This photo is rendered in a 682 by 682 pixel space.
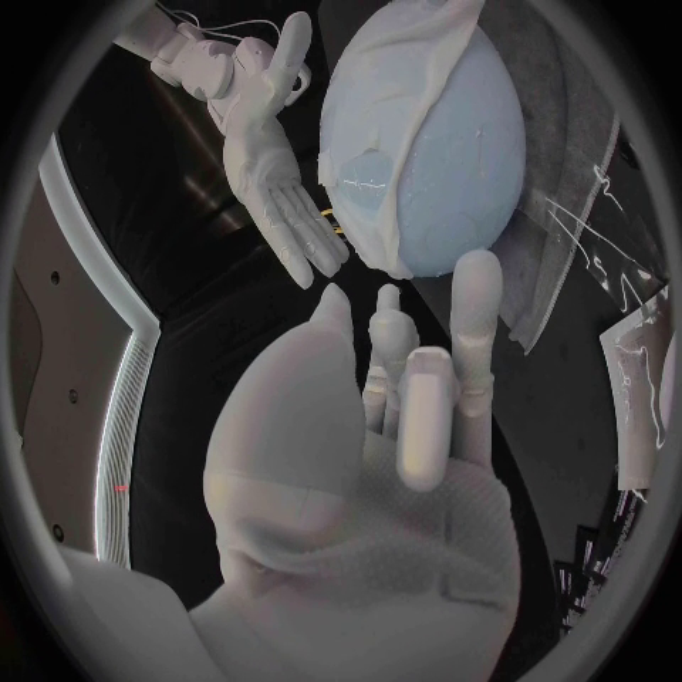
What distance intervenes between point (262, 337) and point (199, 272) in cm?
74.5

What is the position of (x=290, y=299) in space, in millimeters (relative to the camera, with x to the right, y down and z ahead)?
(-249, -156, 868)

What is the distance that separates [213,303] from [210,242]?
31.3cm

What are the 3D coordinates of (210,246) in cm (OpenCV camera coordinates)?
(-84.2, -47.9, 99.7)

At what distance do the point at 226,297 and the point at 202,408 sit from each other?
0.533 m

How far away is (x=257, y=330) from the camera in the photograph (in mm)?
836

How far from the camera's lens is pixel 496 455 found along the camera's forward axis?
0.228 metres

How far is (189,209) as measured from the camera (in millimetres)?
782

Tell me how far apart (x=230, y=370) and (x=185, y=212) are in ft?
2.578

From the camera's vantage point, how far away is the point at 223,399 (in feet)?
2.352

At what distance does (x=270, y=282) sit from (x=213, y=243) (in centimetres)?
49.5

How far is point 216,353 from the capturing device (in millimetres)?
840

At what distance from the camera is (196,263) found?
3.306ft

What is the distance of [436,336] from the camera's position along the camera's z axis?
0.338 metres

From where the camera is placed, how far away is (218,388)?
749mm

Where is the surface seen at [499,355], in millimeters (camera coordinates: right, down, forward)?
(209, 16, 212)

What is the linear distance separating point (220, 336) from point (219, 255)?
492 mm

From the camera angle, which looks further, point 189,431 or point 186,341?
point 186,341

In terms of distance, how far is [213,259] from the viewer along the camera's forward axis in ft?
3.456
